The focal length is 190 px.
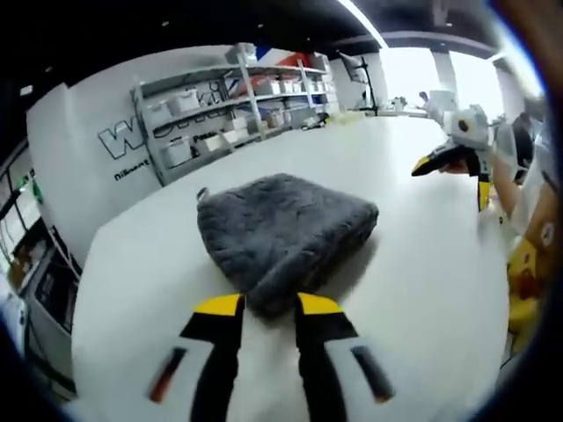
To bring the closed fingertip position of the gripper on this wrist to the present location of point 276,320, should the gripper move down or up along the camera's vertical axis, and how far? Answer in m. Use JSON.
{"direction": "down", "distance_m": 0.059}

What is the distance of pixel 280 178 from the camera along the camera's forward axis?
0.268 metres

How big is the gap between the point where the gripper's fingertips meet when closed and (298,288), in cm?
4.5

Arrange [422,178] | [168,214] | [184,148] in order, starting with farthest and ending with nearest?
[184,148] → [168,214] → [422,178]

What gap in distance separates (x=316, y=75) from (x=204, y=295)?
215.43 inches

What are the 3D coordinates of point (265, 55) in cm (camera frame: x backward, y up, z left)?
(-323.1, 367.9, 29.1)

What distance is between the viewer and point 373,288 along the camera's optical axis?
162 mm

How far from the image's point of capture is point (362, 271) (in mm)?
186

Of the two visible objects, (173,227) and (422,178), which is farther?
(173,227)

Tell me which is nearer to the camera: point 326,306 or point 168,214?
point 326,306

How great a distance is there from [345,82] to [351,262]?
602.1 cm

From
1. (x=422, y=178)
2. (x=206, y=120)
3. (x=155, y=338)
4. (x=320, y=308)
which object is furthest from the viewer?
(x=206, y=120)

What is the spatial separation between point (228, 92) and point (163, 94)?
1.211 m

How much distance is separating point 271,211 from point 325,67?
5756mm

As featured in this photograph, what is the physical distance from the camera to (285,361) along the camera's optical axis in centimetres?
12.0

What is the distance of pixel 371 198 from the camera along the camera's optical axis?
1.014ft

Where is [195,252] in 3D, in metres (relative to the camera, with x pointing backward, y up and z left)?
(-0.292, -0.072, 0.141)

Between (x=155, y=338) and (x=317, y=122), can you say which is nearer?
(x=155, y=338)

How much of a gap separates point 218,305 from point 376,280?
16.2cm

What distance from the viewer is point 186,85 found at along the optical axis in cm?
222.7

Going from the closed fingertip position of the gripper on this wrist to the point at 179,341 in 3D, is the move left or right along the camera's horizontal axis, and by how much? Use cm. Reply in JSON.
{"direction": "left", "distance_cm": 4.0}

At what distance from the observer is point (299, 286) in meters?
0.156

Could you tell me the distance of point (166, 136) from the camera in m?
2.061

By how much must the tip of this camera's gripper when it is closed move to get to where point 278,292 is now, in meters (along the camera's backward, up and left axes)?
(-0.021, -0.018, -0.003)

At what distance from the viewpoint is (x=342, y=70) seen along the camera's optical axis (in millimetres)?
4200

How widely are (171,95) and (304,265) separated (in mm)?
3179

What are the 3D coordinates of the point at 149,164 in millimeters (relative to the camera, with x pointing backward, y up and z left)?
(-1976, 613, 1711)
